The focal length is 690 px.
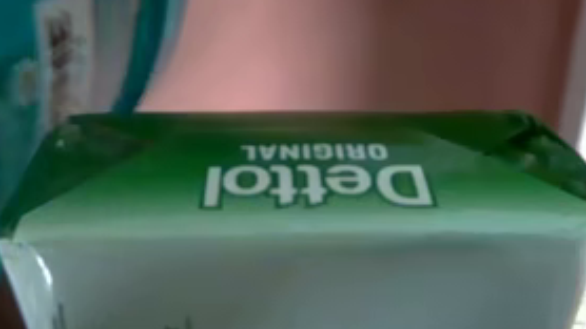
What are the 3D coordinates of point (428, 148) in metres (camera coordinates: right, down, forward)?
(0.014, -0.002, 0.069)

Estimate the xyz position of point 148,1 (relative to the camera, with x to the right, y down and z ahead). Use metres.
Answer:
(-0.035, -0.040, 0.165)

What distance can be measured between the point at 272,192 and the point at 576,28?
163 mm

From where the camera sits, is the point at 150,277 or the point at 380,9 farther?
the point at 380,9

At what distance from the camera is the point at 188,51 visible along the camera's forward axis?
210 mm

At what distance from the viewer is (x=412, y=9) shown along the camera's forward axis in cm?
19.9

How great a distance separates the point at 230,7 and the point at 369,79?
0.156 ft

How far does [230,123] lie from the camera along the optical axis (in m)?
0.074

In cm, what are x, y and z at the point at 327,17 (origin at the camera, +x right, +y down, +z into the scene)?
(1.0, -4.4, 20.2)

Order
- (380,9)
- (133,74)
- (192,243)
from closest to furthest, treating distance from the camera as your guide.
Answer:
1. (192,243)
2. (133,74)
3. (380,9)

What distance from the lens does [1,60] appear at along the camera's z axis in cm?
9.5

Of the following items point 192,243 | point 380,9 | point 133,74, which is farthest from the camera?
point 380,9

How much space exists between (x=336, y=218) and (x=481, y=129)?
23 mm

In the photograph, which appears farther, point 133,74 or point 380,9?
point 380,9

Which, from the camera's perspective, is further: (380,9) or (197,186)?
(380,9)

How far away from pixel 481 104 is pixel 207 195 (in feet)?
0.533

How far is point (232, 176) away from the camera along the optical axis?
64 millimetres

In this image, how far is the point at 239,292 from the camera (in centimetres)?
6.1

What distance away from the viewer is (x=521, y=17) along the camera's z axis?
0.196 metres

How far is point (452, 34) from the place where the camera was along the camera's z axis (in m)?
0.200

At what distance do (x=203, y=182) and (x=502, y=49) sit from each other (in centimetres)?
15.8

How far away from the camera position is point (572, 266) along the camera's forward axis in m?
0.061
